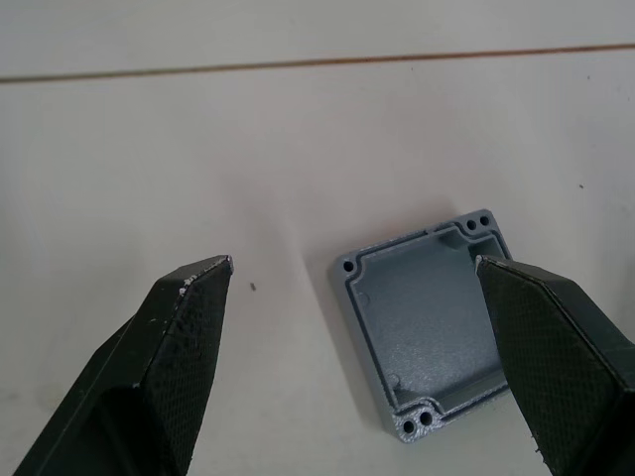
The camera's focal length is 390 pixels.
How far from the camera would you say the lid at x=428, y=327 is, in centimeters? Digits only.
16.8
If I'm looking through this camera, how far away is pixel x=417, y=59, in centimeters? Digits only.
22.0
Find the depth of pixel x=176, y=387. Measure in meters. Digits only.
0.065
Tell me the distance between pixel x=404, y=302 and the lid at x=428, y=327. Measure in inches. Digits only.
0.6
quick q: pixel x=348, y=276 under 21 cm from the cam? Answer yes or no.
yes
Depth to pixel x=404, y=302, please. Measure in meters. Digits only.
0.169
